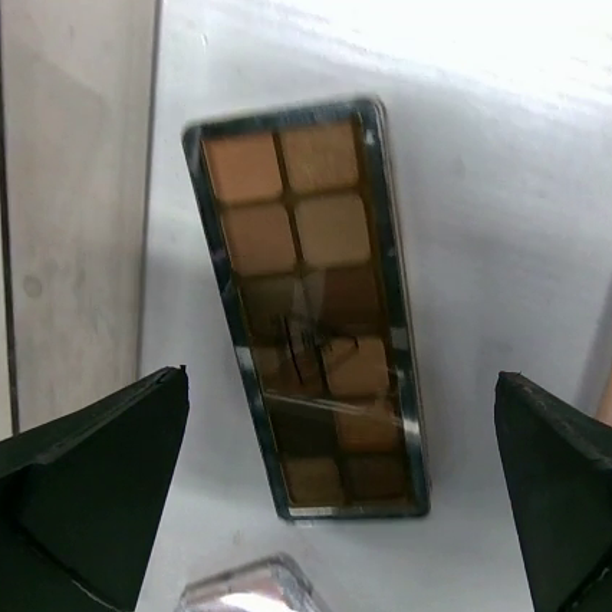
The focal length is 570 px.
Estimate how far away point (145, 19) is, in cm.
14.4
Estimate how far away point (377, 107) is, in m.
0.14
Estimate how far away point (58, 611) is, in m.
0.09
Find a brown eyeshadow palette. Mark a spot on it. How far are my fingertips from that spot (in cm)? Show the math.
Where the fingertips would meet: at (338, 382), depth ≈ 14.9 cm
Brown eyeshadow palette: at (290, 183), depth ≈ 15.2 cm
Ahead = object depth − fingertip depth = 15.2 − 14.9 = 0.3 cm
Right of the fingertips ≈ -1.3 cm
Down from the fingertips ≈ -5.3 cm
Distance = √(ahead² + right² + down²) = √(0.3² + (-1.3)² + (-5.3)²) = 5.5 cm
